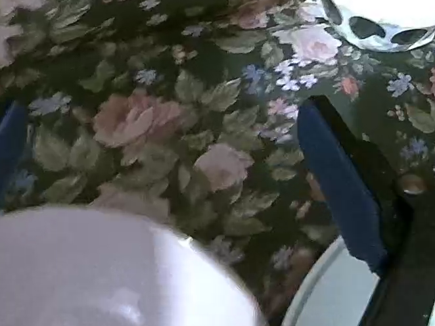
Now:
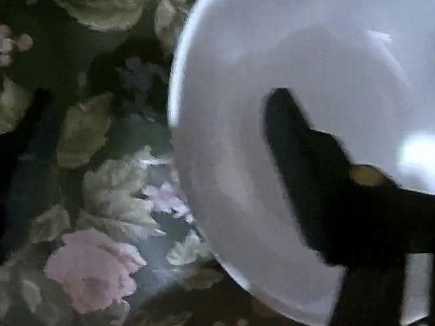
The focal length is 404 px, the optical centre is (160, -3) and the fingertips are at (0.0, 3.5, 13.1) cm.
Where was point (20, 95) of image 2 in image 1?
[189, 77]
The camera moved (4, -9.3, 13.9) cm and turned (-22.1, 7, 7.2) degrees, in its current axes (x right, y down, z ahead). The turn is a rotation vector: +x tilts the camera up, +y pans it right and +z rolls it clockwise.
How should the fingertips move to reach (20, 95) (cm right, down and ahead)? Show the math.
In image 1: (189, 77)
Lens distortion: noticeable, but triangulation still works here
Without the rotation = (189, 77) rotated by (22.1, -7, -7.2) degrees = (139, -82)
Parallax in y = -82 - 95 = -177 px
Pixels from centre = -82 - (-3) = -79 px
Depth = (focal length · move down - pixels from centre · move ahead) / parallax = (404 · (-9.3) - (-79) · 13.9) / (-177) = (-3757.2 - (-1098.1)) / (-177) = -2659.1 / (-177) = 15.0 cm
Right of the camera ≈ -5.5 cm
Down from the camera ≈ 3.9 cm
From the fingertips = (right, down, depth) - fingertips = (-5.5, 3.9, 15.0) - (0.0, 3.5, 13.1) = (-5.5, 0.4, 1.9) cm
Between the fingers? no
